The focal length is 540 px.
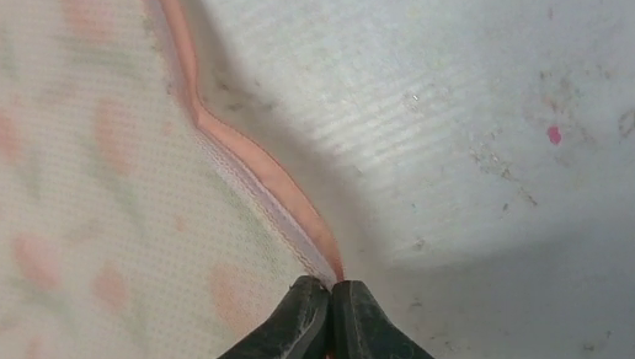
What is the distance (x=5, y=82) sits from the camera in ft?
0.719

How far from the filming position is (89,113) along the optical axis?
0.207 meters

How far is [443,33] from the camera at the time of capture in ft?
0.549

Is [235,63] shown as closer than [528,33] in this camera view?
No

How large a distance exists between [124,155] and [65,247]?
0.047 metres

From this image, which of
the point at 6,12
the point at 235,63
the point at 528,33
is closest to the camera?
the point at 528,33

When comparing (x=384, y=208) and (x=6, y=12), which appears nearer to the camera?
(x=384, y=208)

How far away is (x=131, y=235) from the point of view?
0.202m

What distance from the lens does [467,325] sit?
166 millimetres

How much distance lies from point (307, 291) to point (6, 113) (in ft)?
0.532

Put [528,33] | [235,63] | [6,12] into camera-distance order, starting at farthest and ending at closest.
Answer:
[6,12] > [235,63] > [528,33]

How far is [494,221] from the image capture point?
164 mm

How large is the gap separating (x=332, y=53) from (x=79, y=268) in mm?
129

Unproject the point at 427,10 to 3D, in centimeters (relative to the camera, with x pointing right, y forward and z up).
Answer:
(3.4, 16.8, 5.2)

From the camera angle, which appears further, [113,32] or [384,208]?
[113,32]

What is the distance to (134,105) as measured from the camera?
20.0cm

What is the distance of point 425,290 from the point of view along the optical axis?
0.169 m

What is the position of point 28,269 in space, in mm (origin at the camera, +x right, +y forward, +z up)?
(-118, 219, -37)

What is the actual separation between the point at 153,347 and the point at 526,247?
0.459ft

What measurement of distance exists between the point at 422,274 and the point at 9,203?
16.9 centimetres

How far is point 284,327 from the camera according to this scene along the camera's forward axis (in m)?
0.101

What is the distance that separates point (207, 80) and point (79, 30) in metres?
0.056

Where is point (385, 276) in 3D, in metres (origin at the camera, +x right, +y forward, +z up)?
(0.023, 0.172, -0.032)
